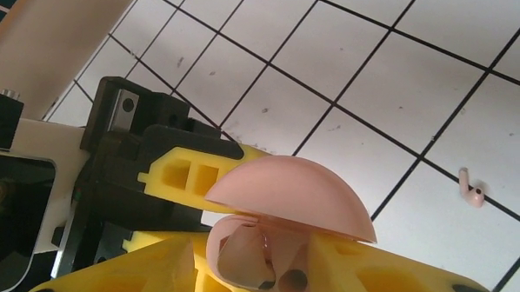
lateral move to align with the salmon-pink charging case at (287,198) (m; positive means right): 0.010
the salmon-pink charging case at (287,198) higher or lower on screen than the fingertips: higher
